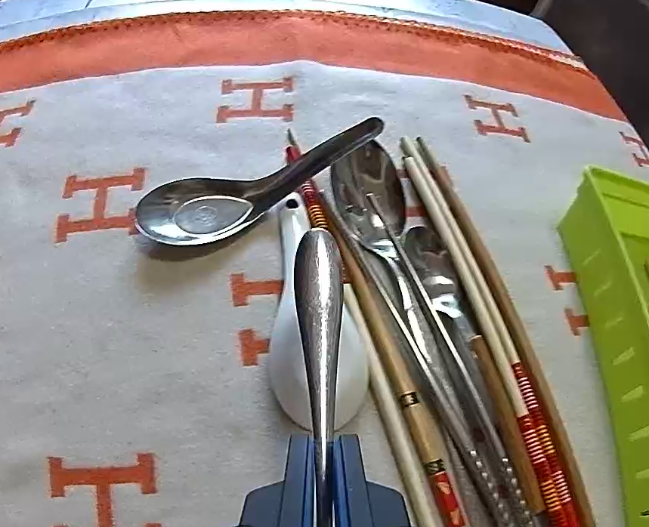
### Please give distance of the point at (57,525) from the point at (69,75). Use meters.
about 0.281 meters

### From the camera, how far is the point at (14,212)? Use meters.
about 0.208 meters

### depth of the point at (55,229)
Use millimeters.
about 206 millimeters

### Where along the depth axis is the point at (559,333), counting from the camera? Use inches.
about 8.8 inches

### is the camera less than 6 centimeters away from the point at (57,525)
no

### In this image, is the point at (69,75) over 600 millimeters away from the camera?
no

